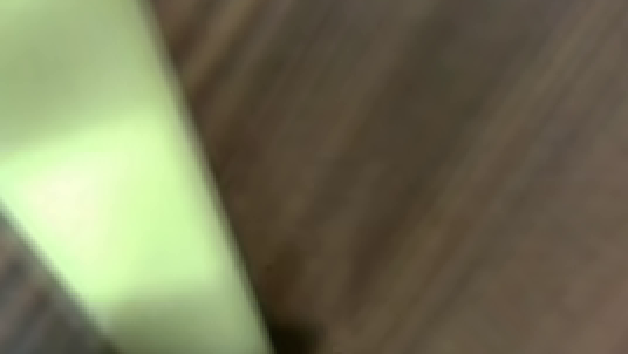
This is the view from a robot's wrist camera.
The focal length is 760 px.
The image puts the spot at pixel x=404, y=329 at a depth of 4.4 inches.
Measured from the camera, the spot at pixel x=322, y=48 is 3.2 inches away.
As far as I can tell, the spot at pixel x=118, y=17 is 2.7 inches from the camera.
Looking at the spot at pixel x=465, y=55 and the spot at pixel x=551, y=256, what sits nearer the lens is the spot at pixel x=465, y=55.
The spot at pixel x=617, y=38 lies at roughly 3.8 inches from the camera.
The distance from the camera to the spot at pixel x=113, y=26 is 2.7 inches.
